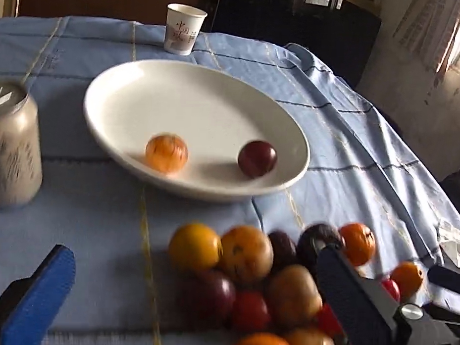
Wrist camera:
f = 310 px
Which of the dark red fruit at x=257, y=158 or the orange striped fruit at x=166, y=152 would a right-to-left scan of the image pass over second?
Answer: the orange striped fruit
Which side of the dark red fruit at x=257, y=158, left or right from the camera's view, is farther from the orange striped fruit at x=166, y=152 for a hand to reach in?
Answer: right
